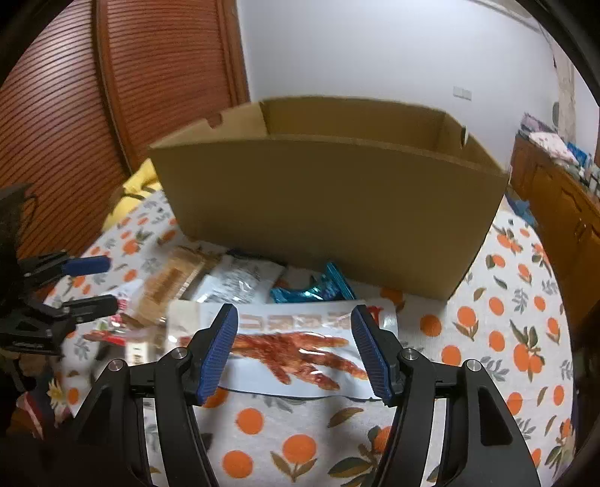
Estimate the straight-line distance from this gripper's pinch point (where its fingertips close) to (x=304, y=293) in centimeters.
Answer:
4.2

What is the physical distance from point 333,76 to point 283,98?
1.76 meters

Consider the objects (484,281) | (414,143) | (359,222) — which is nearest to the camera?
(359,222)

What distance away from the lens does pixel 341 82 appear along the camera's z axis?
61.42 inches

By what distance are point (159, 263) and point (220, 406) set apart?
0.590 feet

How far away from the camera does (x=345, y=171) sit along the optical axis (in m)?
0.13

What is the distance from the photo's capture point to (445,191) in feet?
0.35

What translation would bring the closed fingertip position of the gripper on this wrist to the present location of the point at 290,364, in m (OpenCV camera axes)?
(-0.003, 0.038, 0.005)

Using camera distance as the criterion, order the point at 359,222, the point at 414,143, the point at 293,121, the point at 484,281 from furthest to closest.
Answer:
the point at 293,121 → the point at 414,143 → the point at 484,281 → the point at 359,222

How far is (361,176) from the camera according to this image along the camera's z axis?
0.414 ft

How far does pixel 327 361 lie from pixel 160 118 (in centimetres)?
99.0

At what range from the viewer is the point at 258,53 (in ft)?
5.13

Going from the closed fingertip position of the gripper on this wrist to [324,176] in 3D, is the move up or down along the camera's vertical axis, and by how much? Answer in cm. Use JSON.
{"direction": "up", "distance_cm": 8.1}

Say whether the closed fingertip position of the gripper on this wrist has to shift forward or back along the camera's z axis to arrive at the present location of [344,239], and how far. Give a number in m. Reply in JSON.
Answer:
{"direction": "forward", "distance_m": 0.038}

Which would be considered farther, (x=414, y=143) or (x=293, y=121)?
(x=293, y=121)

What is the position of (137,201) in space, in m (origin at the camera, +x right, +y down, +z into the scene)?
(-0.414, -0.124, 0.500)

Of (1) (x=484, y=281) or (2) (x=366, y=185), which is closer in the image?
(2) (x=366, y=185)

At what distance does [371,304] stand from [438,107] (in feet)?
6.64

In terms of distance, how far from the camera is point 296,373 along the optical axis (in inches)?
5.22

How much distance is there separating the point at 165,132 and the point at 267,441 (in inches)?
39.93

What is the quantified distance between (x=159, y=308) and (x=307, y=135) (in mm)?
326

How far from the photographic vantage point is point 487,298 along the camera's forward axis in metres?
0.16

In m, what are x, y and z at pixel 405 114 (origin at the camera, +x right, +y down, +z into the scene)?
(0.158, -0.192, 0.261)

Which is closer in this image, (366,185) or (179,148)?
(366,185)

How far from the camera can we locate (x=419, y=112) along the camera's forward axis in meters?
0.25

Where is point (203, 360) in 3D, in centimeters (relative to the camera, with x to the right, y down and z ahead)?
(-3.3, 4.1, 7.3)

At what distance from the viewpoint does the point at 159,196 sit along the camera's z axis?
14.86 inches
